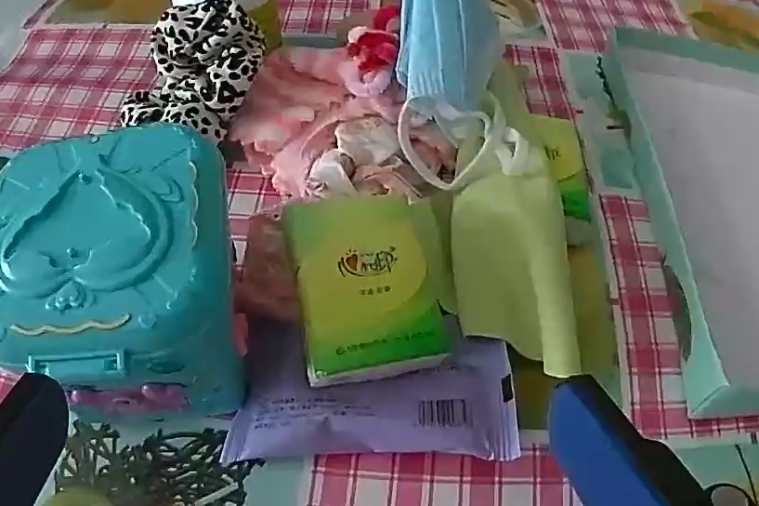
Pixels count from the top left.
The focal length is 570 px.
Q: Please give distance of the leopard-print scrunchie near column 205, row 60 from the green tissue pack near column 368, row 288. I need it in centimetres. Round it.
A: 15 centimetres
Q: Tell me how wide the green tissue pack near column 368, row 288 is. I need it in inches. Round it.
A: 2 inches
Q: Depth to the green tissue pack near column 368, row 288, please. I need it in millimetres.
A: 189 millimetres
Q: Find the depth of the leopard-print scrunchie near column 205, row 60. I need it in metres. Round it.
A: 0.27 metres
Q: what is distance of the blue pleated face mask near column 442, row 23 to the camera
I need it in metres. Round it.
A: 0.23 metres
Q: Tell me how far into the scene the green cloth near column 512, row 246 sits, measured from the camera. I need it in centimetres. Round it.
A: 21 centimetres
